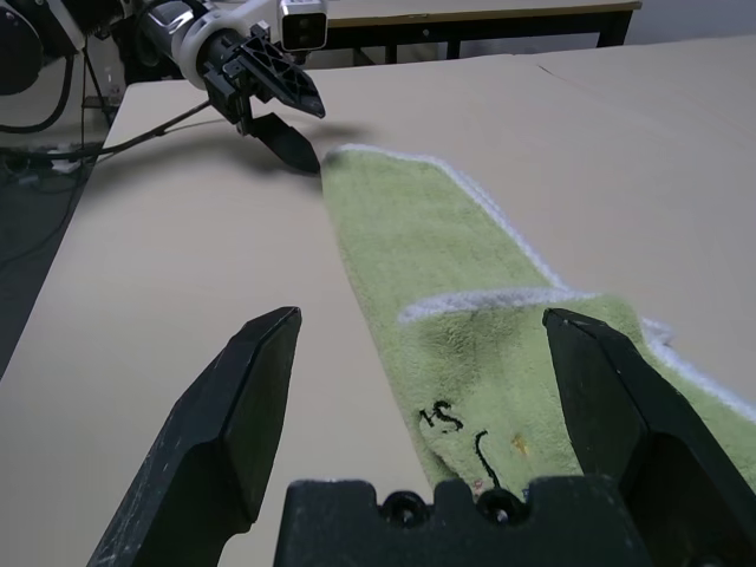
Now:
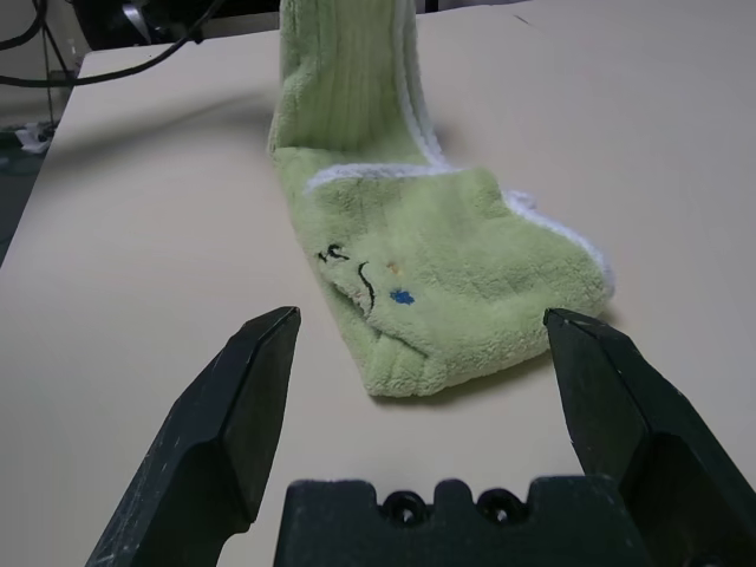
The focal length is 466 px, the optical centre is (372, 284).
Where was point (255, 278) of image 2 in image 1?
hidden
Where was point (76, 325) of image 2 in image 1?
[111, 359]
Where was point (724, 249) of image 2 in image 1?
[748, 310]
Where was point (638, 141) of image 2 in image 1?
[659, 196]
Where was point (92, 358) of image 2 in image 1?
[126, 394]
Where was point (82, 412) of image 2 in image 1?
[115, 449]
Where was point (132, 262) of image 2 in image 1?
[166, 299]
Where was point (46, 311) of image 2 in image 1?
[83, 344]
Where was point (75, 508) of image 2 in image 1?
hidden
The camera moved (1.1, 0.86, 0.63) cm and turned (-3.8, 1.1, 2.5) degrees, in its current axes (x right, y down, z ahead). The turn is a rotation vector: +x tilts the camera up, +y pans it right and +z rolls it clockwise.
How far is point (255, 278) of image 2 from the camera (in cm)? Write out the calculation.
Match in image 1: hidden, so can't triangulate
Depth by eye ≈ 25.6 cm
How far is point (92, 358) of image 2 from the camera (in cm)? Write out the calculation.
Match in image 1: (126, 394)
Lens distortion: small
With the camera's turn undone = (126, 394) rotated by (3.8, -1.1, -2.5) degrees = (122, 373)
Parallax in x = 122 − 92 = 30 px
Pixels from centre = 122 − 372 = -250 px
Depth = (focal length × move right − pixels from centre × move ahead) / parallax = (466 × 1.1 − (-250) × 0.63) / 30 = (512.6 − (-157.5)) / 30 = 670.1 / 30 = 22.3 cm
